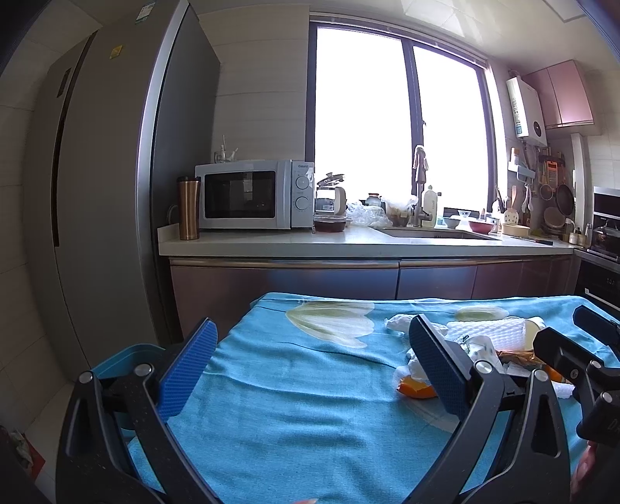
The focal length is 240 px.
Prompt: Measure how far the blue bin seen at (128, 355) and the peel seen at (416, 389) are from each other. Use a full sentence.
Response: Measured in 3D, the distance from the blue bin seen at (128, 355) to the peel seen at (416, 389) is 47.2 cm.

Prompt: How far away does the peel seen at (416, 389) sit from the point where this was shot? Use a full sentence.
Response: The peel seen at (416, 389) sits 21.0 cm from the camera.

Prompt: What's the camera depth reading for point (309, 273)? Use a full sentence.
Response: Point (309, 273) is at a depth of 68.0 cm.

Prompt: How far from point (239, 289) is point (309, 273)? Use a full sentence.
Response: Taking depth into account, point (309, 273) and point (239, 289) are 21.2 cm apart.

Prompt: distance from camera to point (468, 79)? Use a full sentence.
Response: From the viewpoint of this photo, point (468, 79) is 119.3 cm away.

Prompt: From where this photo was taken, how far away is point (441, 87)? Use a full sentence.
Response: Point (441, 87) is at a depth of 120.8 cm.

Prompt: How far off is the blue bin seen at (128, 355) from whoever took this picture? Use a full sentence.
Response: As far as I can tell, the blue bin seen at (128, 355) is 31.6 cm from the camera.

